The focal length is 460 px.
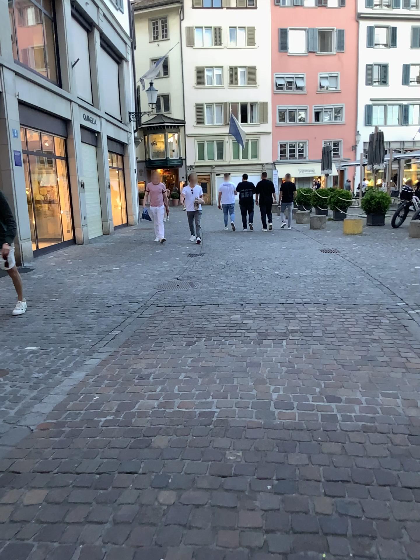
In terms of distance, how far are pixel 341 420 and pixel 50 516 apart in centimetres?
153

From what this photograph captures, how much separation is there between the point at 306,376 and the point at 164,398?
98cm

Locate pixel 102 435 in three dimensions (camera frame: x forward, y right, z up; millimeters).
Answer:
(2521, -577, -877)

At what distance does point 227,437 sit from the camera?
241cm

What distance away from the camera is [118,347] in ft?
13.2

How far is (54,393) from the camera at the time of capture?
3.14 m

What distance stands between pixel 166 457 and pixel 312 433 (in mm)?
767

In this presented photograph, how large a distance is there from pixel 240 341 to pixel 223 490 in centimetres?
206

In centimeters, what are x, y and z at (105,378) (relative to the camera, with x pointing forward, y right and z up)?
(335, -75, -75)

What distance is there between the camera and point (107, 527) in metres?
1.80

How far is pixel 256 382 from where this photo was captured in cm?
310

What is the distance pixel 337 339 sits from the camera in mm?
3949

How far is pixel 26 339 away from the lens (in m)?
4.36

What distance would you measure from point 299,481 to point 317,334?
85.5 inches

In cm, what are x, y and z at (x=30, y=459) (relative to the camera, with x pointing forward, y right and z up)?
(235, -90, -94)

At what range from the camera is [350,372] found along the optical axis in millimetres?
3223

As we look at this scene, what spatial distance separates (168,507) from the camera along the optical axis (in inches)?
74.6
